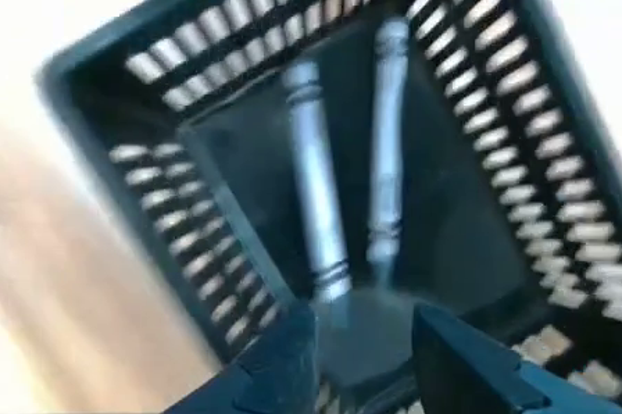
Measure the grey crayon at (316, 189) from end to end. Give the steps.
Real size ≈ 8.2 cm
Opposite edges: (297, 61), (333, 299)
Size in pixels = √((333 − 297)² + (299 − 61)²) = 241 px
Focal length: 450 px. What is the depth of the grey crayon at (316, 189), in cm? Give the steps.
Depth = focal length × real size ÷ size in pixels = 450 × 8.2 ÷ 241 = 15.3 cm
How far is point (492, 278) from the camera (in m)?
0.17
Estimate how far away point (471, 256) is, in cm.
16.6
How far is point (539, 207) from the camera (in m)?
0.14
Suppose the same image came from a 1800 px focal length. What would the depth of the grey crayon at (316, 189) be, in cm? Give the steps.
Depth = focal length × real size ÷ size in pixels = 1800 × 8.2 ÷ 241 = 61.2 cm
